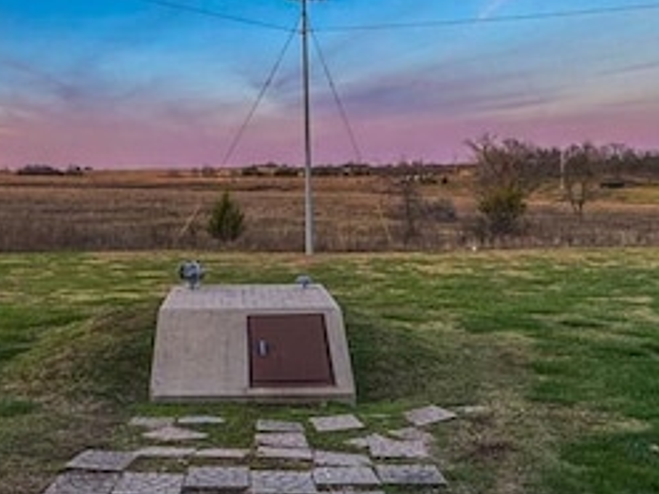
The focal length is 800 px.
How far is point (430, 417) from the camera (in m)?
4.496
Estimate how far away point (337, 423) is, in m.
4.387
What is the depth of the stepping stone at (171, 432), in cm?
419.9
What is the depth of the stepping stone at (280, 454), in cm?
389.5
